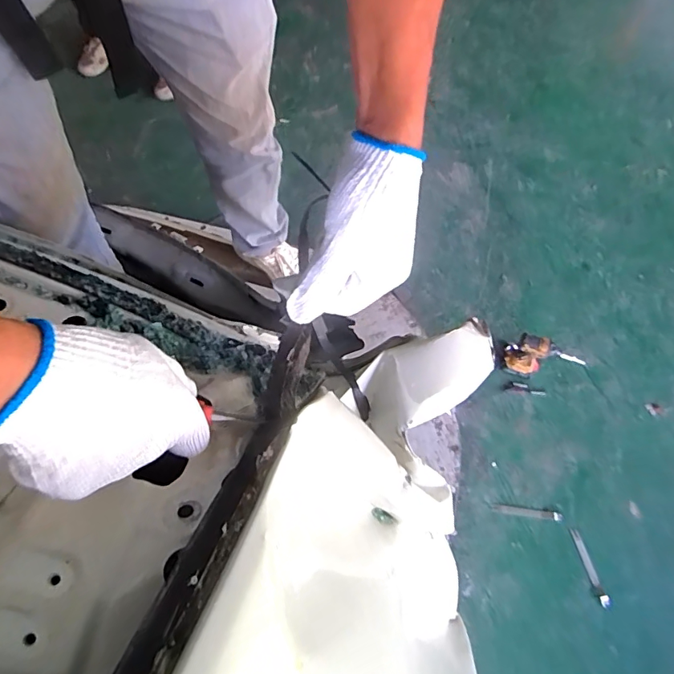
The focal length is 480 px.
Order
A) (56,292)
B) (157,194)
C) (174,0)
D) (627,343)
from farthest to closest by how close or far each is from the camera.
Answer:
(157,194), (627,343), (174,0), (56,292)

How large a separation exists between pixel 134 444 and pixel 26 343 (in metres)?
0.079

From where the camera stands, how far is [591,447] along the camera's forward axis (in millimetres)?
1662

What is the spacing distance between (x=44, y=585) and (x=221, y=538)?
0.367ft

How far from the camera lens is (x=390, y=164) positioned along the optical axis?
0.323m

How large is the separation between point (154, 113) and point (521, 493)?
83.78 inches

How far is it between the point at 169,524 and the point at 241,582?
3.00 inches

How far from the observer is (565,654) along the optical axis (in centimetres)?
142.5

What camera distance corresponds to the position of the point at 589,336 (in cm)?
183.3

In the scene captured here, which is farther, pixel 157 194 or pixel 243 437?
pixel 157 194

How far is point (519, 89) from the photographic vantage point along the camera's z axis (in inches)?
86.18

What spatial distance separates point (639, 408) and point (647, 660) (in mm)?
779

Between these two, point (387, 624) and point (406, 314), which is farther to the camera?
point (406, 314)

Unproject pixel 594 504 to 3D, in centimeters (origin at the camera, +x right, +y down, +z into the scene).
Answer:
(85.0, 55.1, 158.8)

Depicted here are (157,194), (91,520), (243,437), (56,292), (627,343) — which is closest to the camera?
(91,520)

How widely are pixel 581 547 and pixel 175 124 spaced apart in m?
2.283

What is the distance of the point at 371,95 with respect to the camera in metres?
0.325

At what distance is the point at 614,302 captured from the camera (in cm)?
186.6

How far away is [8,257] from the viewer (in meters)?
0.421

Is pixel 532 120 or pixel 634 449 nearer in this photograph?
pixel 634 449

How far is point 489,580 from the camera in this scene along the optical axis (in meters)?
1.520

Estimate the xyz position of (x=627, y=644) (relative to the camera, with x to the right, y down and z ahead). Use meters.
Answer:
(0.872, 0.925, 1.449)

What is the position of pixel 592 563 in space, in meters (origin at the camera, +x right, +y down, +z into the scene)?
(0.808, 0.717, 1.524)
